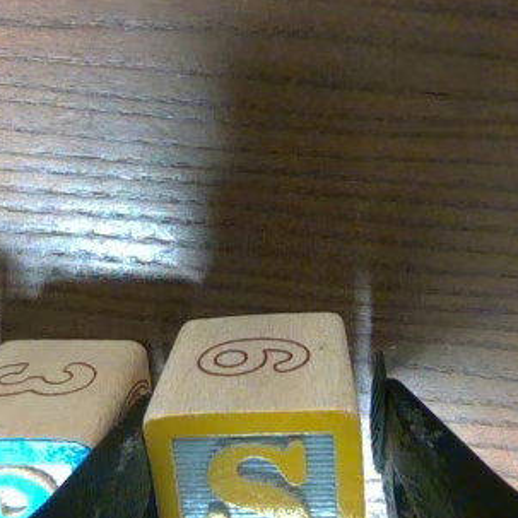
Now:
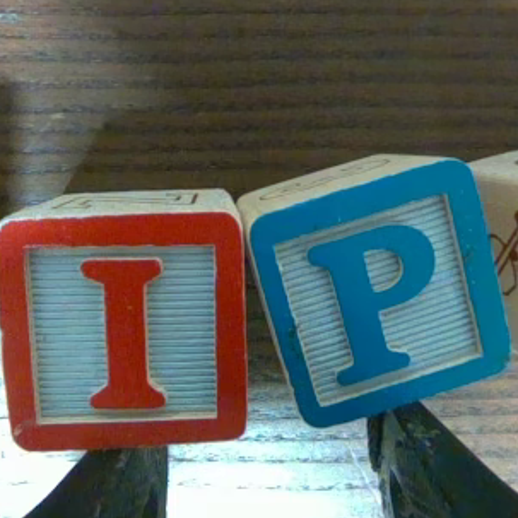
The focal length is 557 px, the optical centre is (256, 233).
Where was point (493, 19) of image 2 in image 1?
[232, 191]
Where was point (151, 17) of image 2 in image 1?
out of view
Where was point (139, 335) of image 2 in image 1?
out of view
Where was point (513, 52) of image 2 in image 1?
[253, 223]
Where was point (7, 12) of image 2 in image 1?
out of view
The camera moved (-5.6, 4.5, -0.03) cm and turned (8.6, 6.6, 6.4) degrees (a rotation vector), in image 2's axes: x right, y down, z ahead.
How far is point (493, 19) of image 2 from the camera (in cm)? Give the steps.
In image 1: (232, 191)
Lens distortion: small
Corrected for the turn = (232, 191) rotated by (-8.6, -6.6, -6.4) degrees = (167, 281)
Shift in x = 167 − 493 = -326 px
Pixels from centre = 167 − 256 = -89 px
Depth = (focal length × move right − pixels from centre × move ahead) / shift = (557 × (-5.6) − (-89) × (-0.03)) / (-326) = (-3119.2 − 2.67) / (-326) = -3121.87 / (-326) = 9.6 cm
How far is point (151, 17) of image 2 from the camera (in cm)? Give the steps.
In image 1: out of view, so can't triangulate
Depth ≈ 9.1 cm
